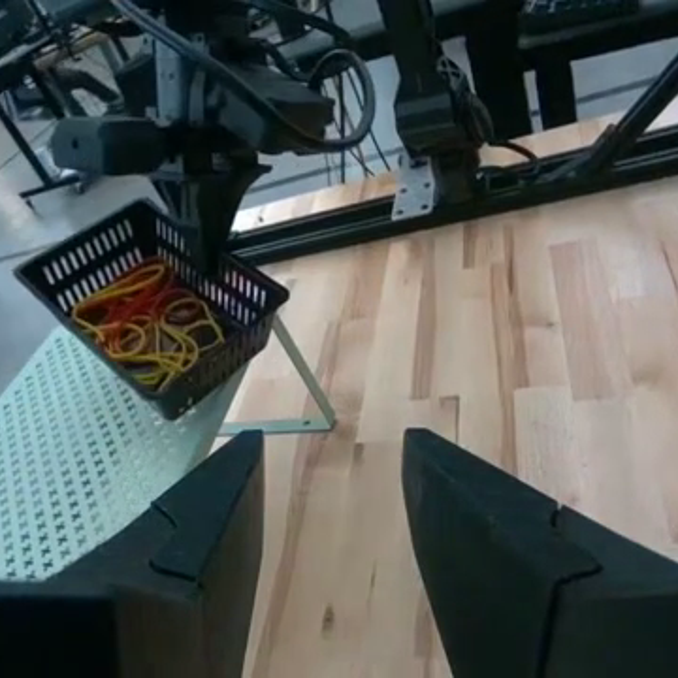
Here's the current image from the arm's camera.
<question>What distance is the small black slotted basket at (161,311) from the robot's fingertips?</question>
<answer>33.5 cm</answer>
